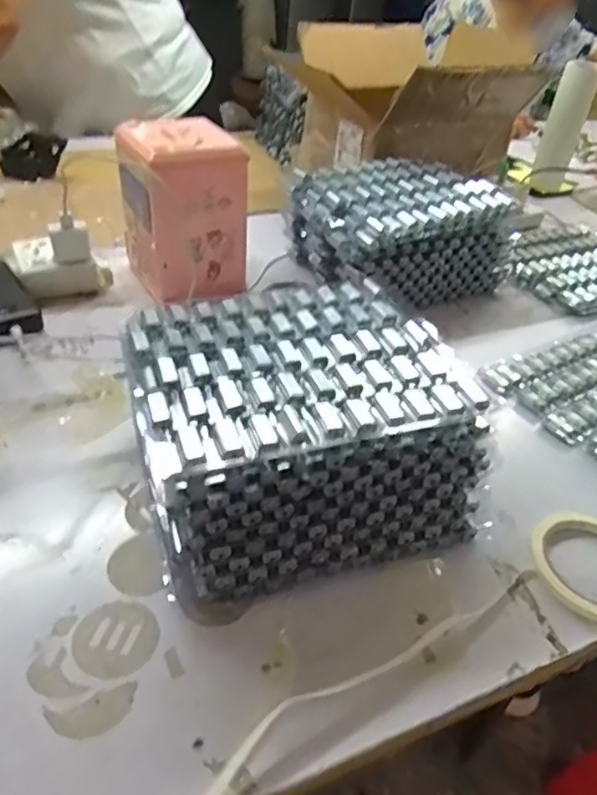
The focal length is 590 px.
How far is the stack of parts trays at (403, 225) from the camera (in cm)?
80.5
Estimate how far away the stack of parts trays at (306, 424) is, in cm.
49.3
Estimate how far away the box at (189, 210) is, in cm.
73.2
